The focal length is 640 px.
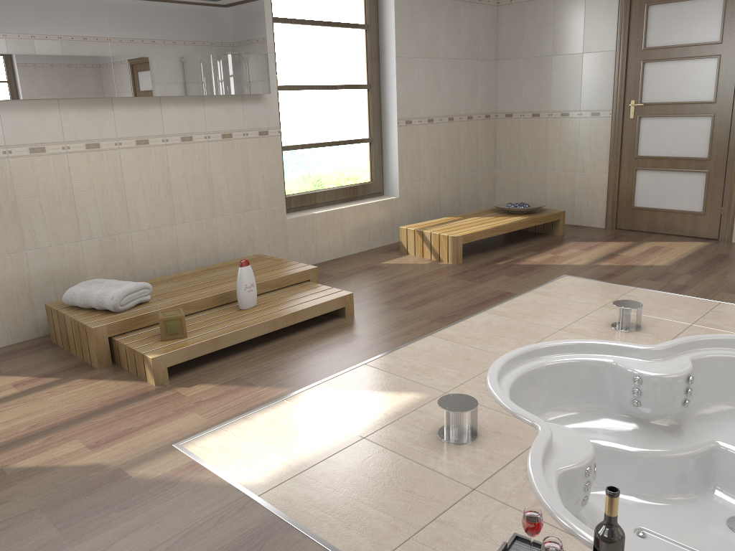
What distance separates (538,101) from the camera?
6131 mm

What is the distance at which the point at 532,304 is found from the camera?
385cm

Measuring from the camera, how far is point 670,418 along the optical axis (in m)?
3.11

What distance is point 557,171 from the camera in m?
6.15

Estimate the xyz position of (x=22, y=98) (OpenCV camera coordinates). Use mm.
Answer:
(-1784, -915, 3292)

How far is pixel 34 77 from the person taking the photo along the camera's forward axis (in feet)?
10.9

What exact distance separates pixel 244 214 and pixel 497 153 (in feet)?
10.3

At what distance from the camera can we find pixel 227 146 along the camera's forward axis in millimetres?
4300

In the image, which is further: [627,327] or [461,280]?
[461,280]

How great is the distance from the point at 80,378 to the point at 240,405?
897 millimetres

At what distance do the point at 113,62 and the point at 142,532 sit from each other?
8.86ft

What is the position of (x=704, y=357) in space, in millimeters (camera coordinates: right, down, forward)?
(1667, 407, 3149)

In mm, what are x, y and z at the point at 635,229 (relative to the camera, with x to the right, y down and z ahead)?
(2424, -412, 5755)

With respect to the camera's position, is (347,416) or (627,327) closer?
(347,416)

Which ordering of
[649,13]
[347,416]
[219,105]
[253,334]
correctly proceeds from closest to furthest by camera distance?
[347,416], [253,334], [219,105], [649,13]

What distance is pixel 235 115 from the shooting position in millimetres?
4303

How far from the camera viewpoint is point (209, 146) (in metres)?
4.20

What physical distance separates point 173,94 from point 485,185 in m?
3.59

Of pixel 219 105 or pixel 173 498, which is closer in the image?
pixel 173 498

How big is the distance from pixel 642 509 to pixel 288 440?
1.71 meters

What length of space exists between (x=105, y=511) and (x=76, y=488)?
7.7 inches

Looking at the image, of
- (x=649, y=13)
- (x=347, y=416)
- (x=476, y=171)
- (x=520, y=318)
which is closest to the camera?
(x=347, y=416)

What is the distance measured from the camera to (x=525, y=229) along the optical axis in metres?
5.97
